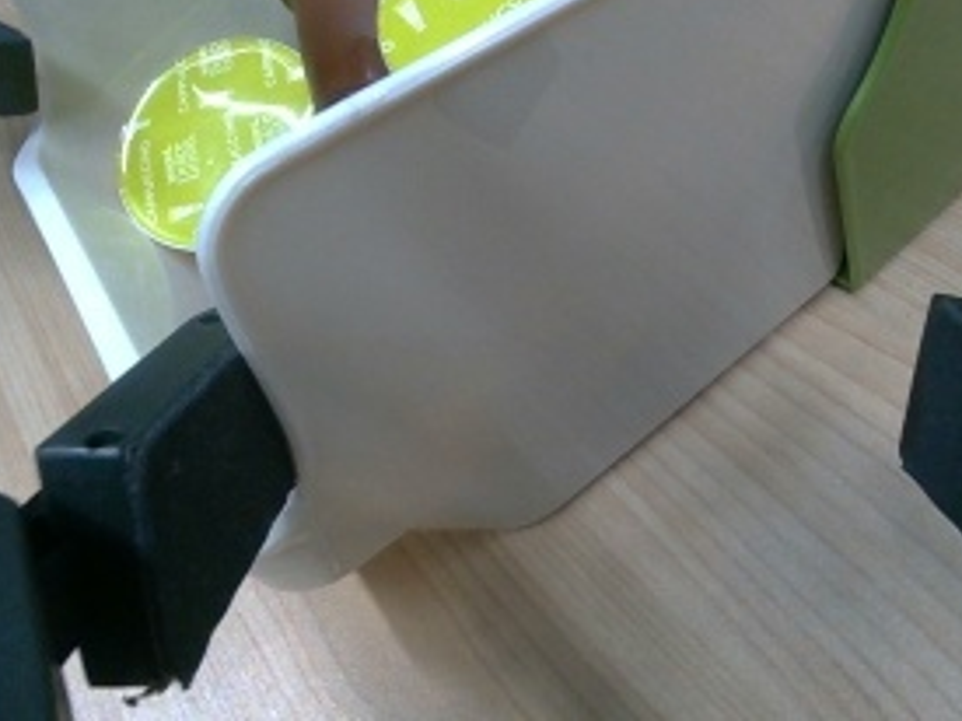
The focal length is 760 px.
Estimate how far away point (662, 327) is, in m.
0.14
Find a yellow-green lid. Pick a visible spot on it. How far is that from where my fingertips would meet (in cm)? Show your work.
Where the fingertips would meet: at (587, 344), depth ≈ 11.2 cm
Yellow-green lid: at (225, 99), depth ≈ 17.7 cm
Forward = object depth - fingertip depth = 17.7 - 11.2 = 6.5 cm
Right of the fingertips ≈ -7.9 cm
Down from the fingertips ≈ -5.3 cm
Straight-line distance = sqrt(forward^2 + right^2 + down^2) = sqrt(6.5^2 + (-7.9)^2 + (-5.3)^2) = 11.5 cm
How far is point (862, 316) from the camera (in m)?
0.18
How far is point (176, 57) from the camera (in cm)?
18.3
